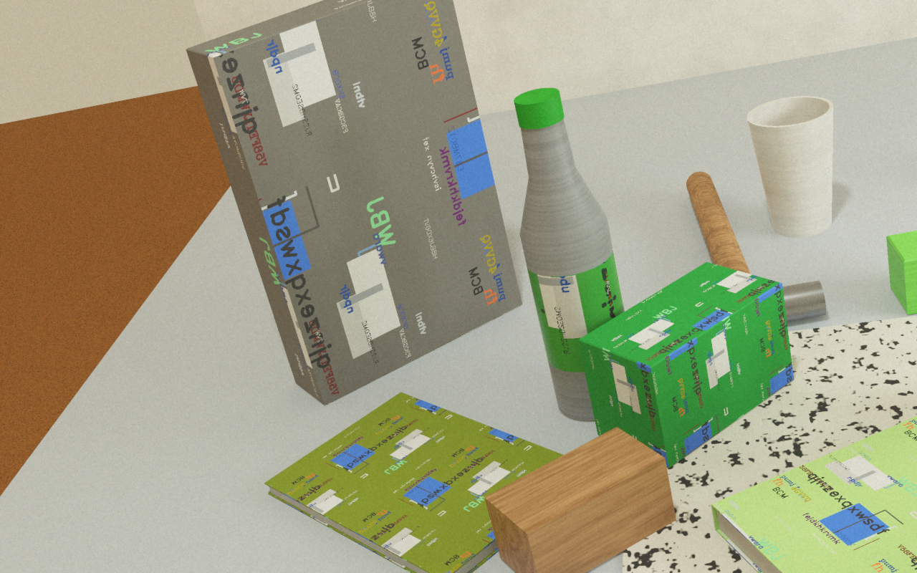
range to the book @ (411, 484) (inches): 32.1
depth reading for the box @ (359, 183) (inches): 36.3
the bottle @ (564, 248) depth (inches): 31.2
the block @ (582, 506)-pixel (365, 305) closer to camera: block @ (582, 506)
